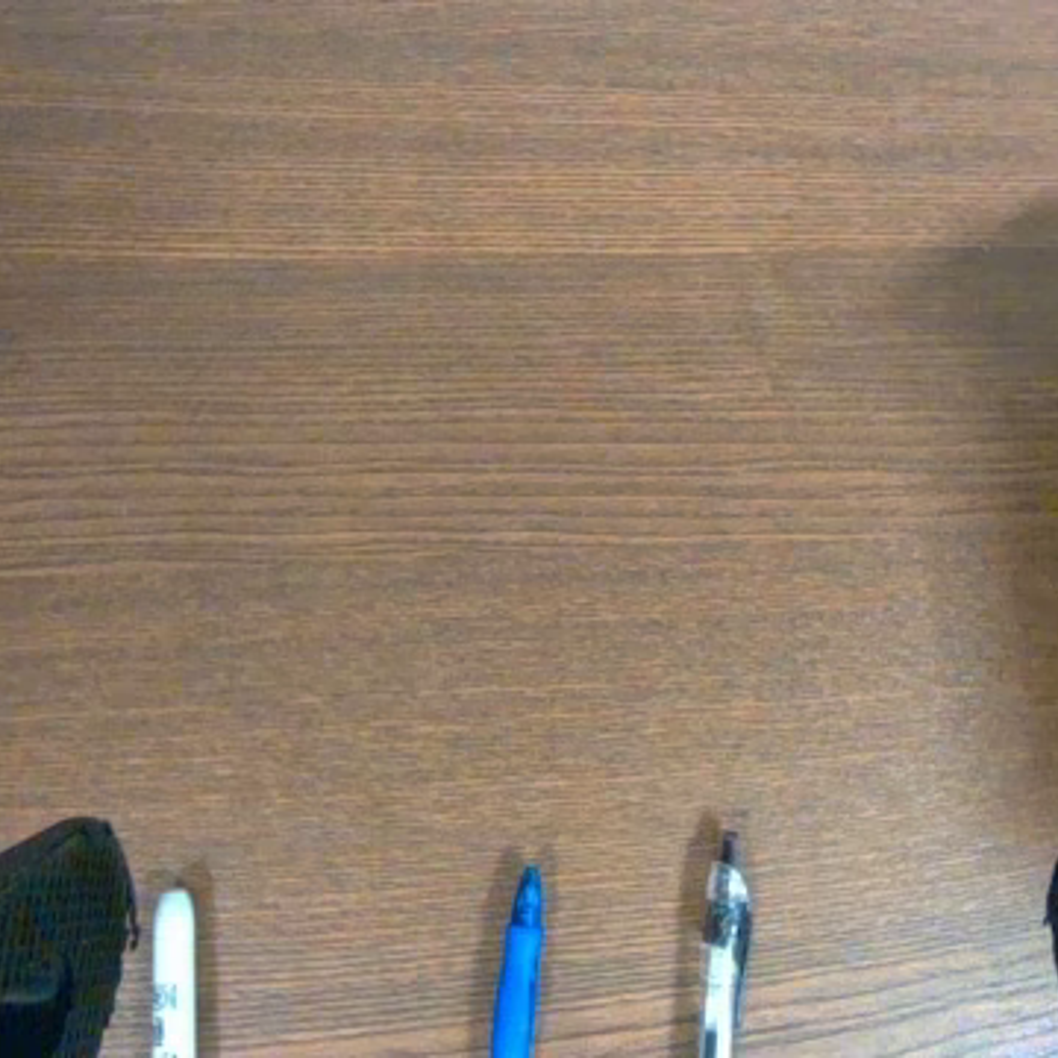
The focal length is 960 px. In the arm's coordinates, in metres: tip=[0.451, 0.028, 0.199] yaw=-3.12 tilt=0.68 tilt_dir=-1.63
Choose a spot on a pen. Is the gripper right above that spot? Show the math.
Pen: at (518, 941)
Where the gripper would land: (560, 785)
Error right in the picture ~ -0.012 m
Error up in the picture ~ -0.044 m
Picture right, in the arm's axes = (cos(yaw), sin(yaw)) = (cos(-3.12), sin(-3.12)) = (-1.000, -0.022)
Picture up, in the arm's axes = (-sin(yaw), cos(yaw)) = (0.022, -1.000)
Move = error right * picture right + error up * picture up = -0.012 * (-1.000, -0.022) + (-0.044) * (0.022, -1.000) = (0.011, 0.044) m
New position = tip + move = (0.451, 0.028) + (0.011, 0.044) = (0.462, 0.072) m
Length of the move = sqrt(0.011**2 + 0.044**2) = 0.045 m
Lined up (within 0.02 m)? 0.045 >= 0.02, so no
